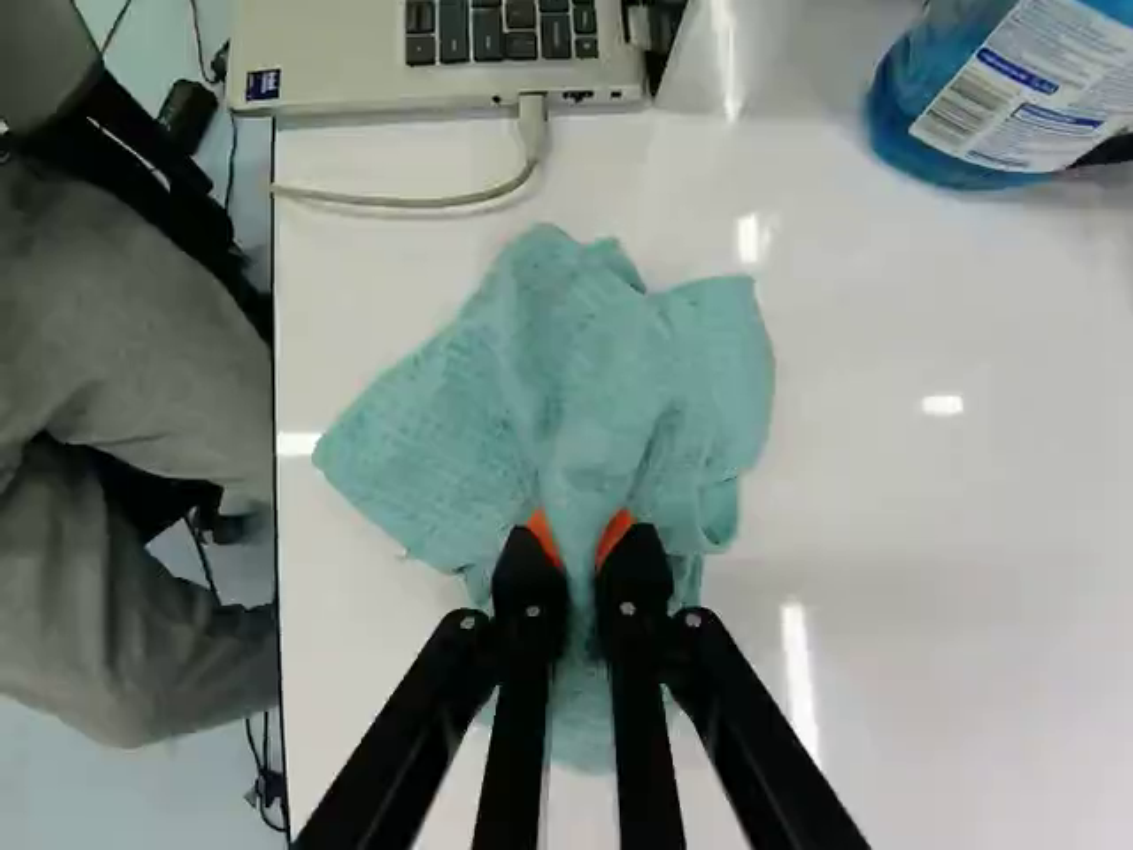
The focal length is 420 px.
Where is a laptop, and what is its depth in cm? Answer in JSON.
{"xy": [308, 57], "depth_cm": 21.4}
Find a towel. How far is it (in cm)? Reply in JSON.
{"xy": [579, 394], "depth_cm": 15.0}
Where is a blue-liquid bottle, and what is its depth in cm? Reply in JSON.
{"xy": [994, 92], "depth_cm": 17.4}
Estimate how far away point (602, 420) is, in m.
0.14
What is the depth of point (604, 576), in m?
0.12
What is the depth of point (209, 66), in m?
1.01
